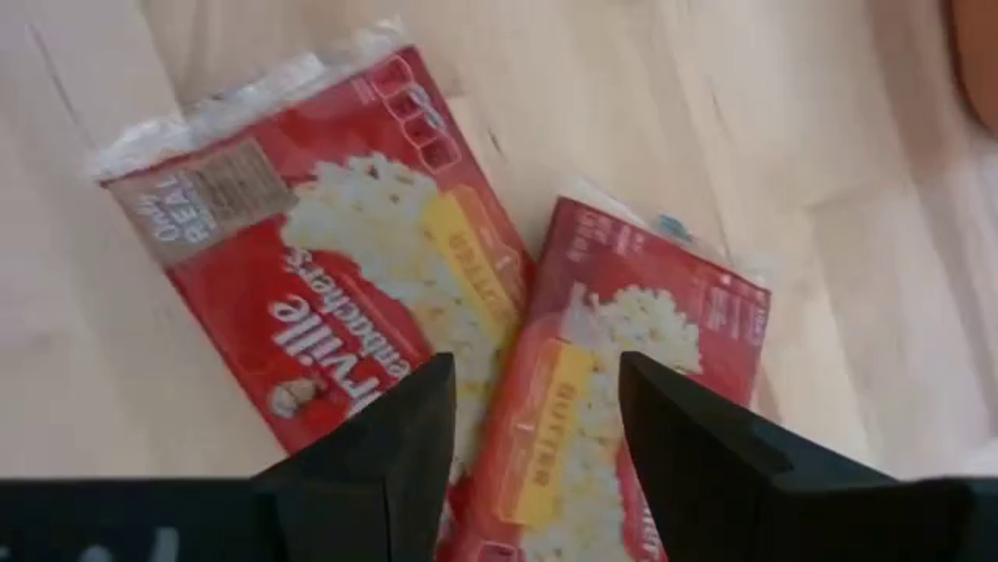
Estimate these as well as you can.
Robot, how far are your fingertips from the packet at column 303, row 194 (inches)? Round it. Digits only.
=> 4
